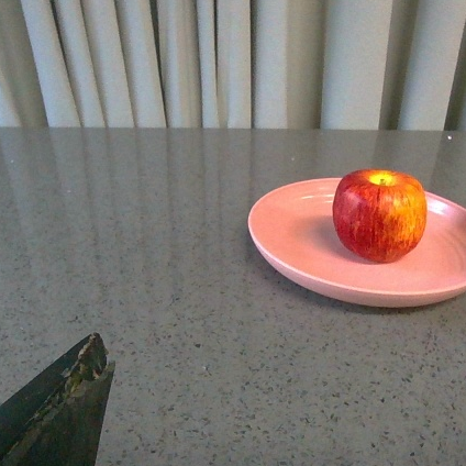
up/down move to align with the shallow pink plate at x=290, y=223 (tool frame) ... Down by 11.0 cm
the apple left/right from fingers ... Right by 8.9 cm
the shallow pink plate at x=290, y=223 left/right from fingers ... Right by 3.5 cm
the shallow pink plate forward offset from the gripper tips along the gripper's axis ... 27.6 cm
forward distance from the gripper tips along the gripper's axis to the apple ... 20.5 cm
